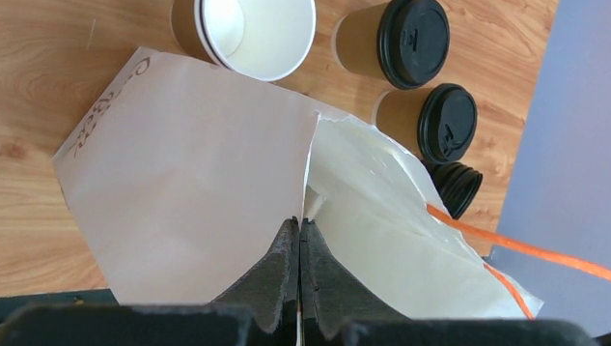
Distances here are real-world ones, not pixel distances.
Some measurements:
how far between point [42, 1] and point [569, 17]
approx. 833 mm
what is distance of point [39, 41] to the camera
approx. 299 mm
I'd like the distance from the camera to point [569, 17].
approx. 762 mm
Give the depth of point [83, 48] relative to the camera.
approx. 317 mm
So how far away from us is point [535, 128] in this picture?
approx. 790 mm
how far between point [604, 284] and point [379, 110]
approx. 517 mm
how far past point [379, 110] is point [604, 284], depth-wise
approx. 180 mm
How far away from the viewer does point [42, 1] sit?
approx. 295 mm
